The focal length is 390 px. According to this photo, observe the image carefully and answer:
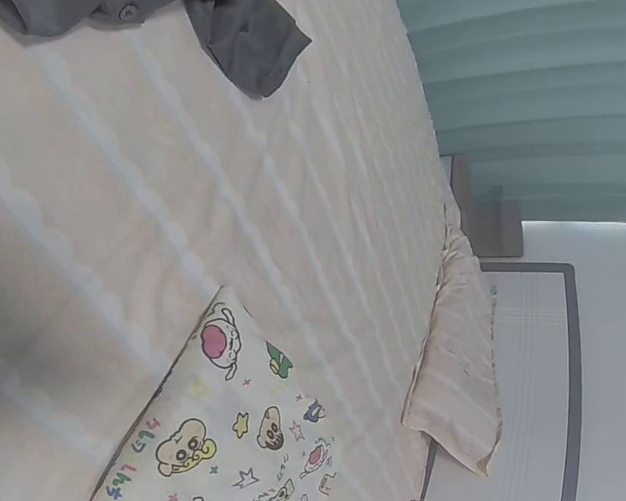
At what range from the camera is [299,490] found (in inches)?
14.48

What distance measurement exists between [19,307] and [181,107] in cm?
20.0

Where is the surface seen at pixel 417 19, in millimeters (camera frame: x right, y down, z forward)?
(394, -818, 1320)

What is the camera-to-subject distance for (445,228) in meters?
1.239

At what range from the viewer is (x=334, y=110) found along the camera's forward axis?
0.554 m

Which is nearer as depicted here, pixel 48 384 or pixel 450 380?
pixel 48 384

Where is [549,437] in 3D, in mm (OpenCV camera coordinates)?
(729, 509, 1008)

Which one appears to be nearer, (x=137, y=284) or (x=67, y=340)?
(x=67, y=340)

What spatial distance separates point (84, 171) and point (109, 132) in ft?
0.116

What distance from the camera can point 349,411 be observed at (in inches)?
22.02

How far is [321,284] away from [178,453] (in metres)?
0.294

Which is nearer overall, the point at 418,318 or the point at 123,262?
the point at 123,262

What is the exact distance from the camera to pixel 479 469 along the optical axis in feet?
3.215

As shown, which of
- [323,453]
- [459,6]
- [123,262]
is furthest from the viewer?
[459,6]

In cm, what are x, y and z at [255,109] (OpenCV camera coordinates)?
(-5.3, -14.3, 38.6)

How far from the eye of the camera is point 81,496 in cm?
18.2

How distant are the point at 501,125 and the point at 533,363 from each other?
908 mm

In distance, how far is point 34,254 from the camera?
182mm

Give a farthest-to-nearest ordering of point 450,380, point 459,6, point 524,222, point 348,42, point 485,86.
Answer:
point 524,222
point 485,86
point 459,6
point 450,380
point 348,42

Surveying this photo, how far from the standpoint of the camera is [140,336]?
243mm

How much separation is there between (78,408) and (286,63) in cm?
36.7

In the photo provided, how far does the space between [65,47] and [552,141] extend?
5.729 ft

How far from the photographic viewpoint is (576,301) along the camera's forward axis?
1.332 metres
